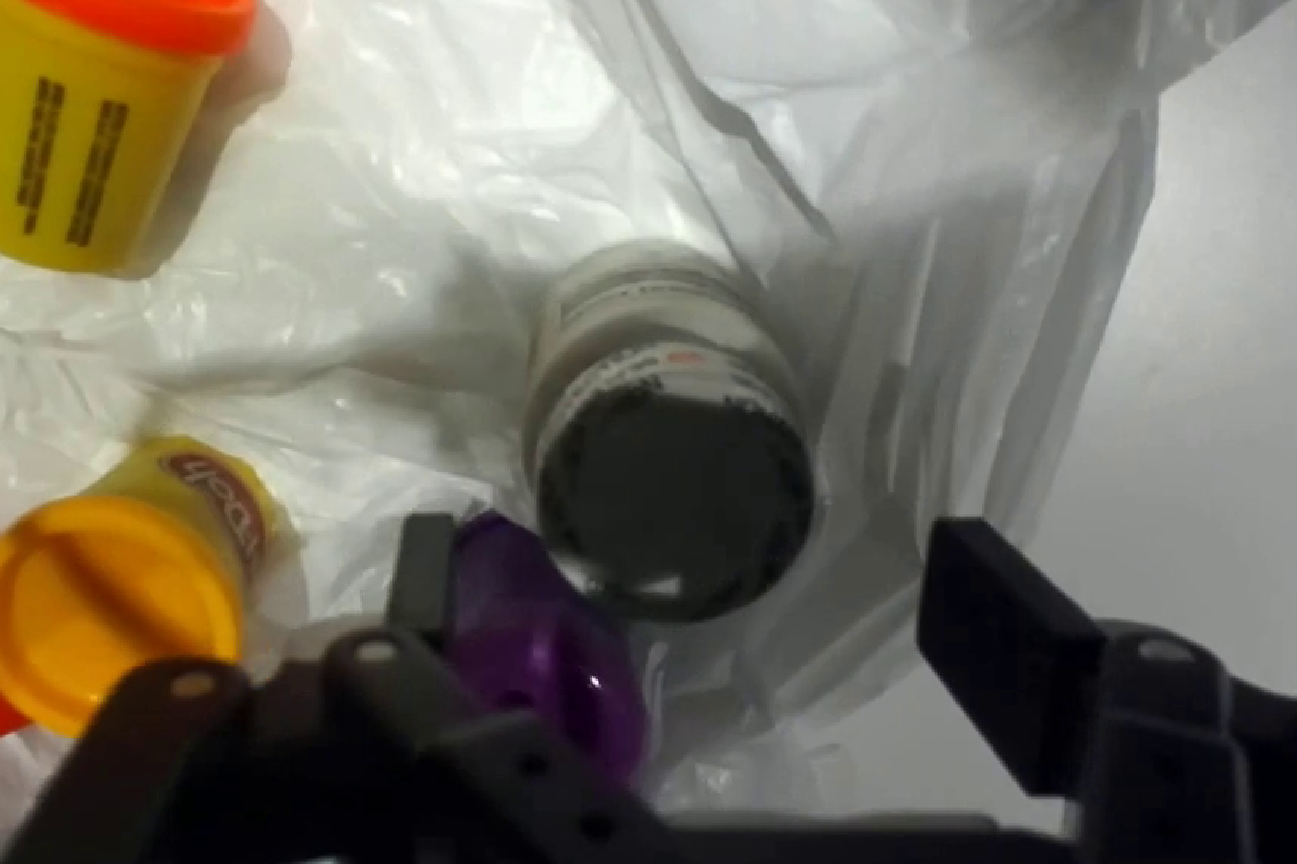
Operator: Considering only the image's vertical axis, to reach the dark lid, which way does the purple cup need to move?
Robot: up
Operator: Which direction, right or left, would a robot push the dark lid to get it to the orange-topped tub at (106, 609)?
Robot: left
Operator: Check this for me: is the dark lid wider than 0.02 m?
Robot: yep
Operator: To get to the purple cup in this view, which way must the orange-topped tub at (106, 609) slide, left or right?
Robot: right
